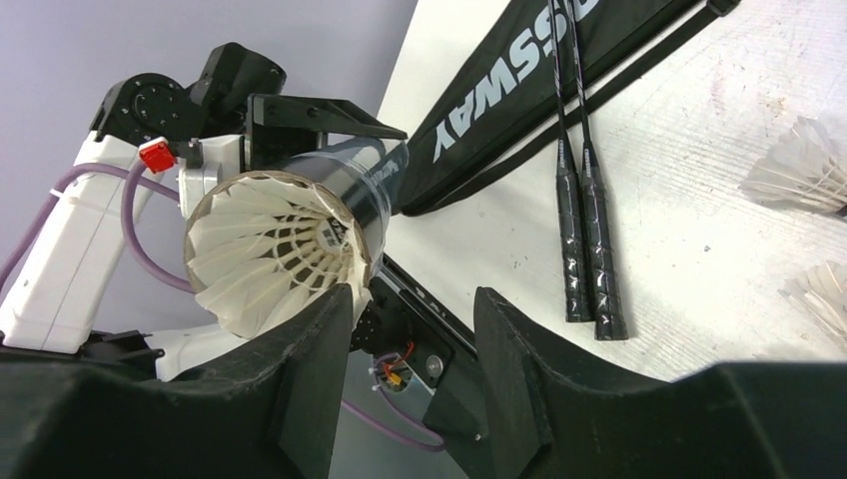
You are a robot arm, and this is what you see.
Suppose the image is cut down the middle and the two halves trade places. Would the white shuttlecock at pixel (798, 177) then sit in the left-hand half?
Yes
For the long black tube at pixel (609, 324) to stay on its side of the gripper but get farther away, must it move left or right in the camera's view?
Right
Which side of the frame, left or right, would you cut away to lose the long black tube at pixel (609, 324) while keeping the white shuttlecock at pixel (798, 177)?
Left
